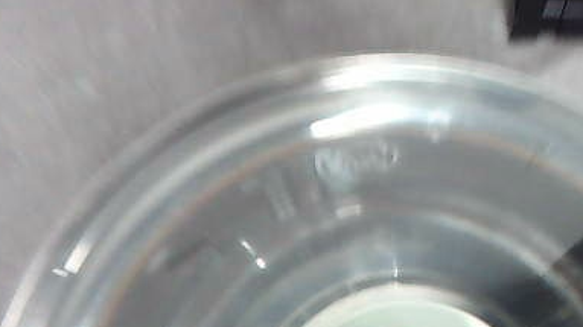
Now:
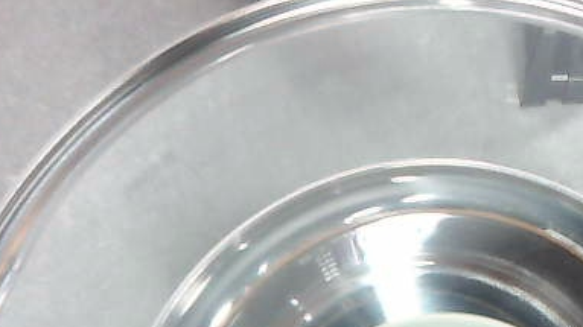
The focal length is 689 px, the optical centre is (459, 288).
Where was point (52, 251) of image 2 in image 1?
out of view
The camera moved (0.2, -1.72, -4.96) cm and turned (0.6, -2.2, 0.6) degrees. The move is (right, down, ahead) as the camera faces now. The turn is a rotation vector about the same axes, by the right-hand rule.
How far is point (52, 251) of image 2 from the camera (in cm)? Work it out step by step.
In image 1: out of view, so can't triangulate
Estimated depth ≈ 17.1 cm
